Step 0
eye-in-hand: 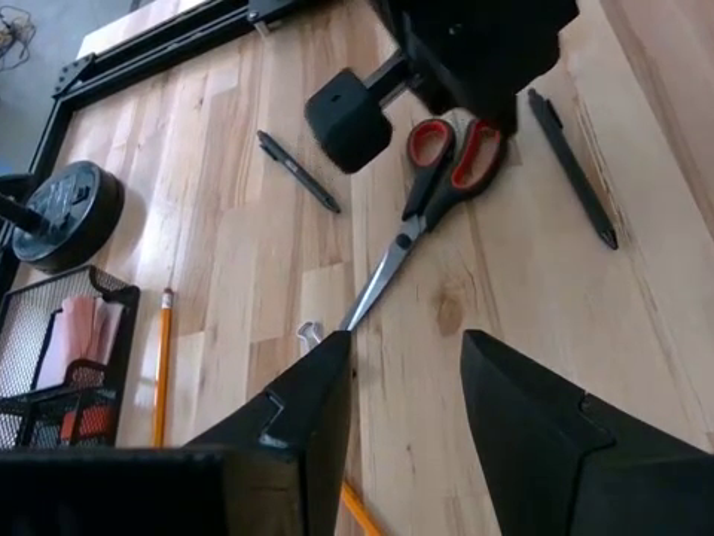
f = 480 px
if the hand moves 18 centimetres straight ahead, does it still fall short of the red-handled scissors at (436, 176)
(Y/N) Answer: Y
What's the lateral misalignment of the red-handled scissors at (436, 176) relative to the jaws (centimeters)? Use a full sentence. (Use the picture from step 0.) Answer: The sideways correction needed to align the end effector with the red-handled scissors at (436, 176) is 3.7 centimetres to the right.
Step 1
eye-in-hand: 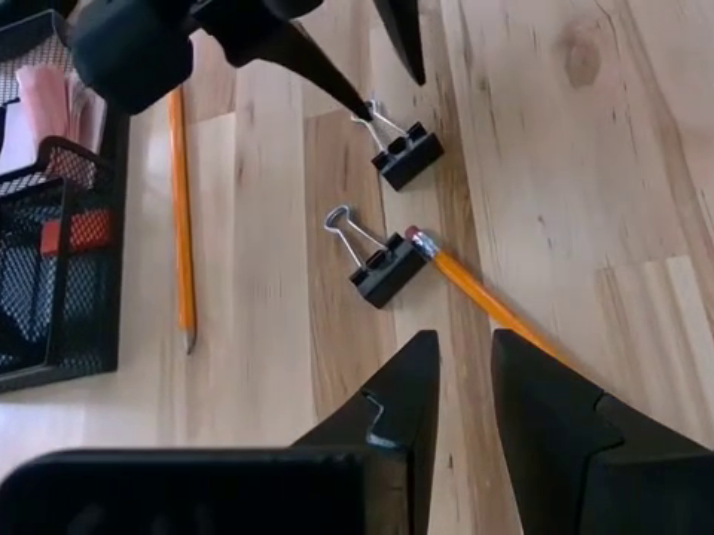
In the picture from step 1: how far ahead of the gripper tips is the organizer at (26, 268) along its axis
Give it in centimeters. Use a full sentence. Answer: Only counting the approach direction, the organizer at (26, 268) is forward of the fingertip plane by 17.5 centimetres.
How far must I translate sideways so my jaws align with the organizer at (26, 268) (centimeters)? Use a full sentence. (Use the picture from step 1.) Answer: Measured sideways from the fingers, the position of the organizer at (26, 268) is 25.6 centimetres to the left.
